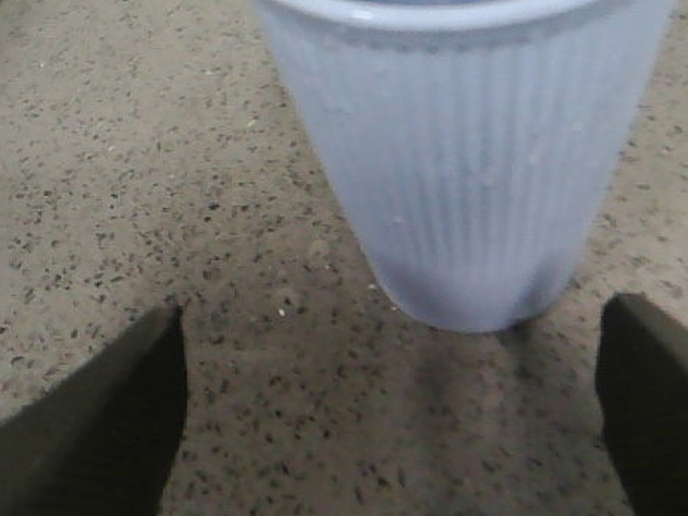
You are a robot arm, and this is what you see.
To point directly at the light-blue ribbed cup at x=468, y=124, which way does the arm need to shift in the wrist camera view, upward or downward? Looks like up.
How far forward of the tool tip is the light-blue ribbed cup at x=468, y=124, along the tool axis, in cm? 1.0 centimeters in the pointing direction.
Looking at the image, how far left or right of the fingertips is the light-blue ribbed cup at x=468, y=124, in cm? I'd say 1.1 centimeters right.
